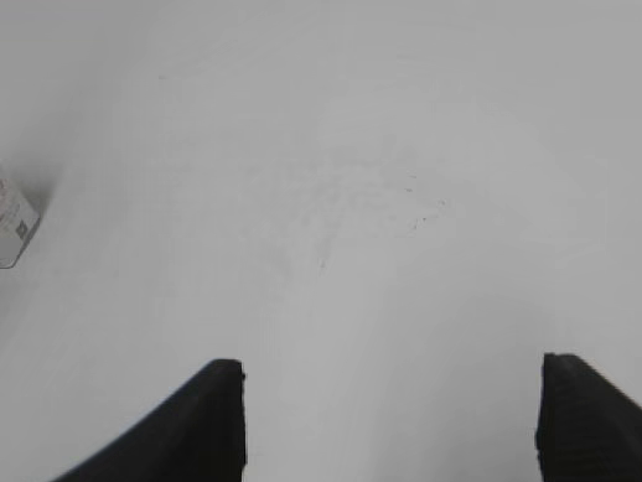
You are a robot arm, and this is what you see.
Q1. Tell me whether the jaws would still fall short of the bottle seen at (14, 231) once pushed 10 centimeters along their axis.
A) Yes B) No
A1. A) Yes

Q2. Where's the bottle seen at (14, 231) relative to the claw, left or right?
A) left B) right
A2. A) left

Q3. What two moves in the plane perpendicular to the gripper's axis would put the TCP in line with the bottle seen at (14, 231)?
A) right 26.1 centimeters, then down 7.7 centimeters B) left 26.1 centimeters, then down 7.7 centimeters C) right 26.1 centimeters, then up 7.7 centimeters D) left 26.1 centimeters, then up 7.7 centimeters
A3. B) left 26.1 centimeters, then down 7.7 centimeters

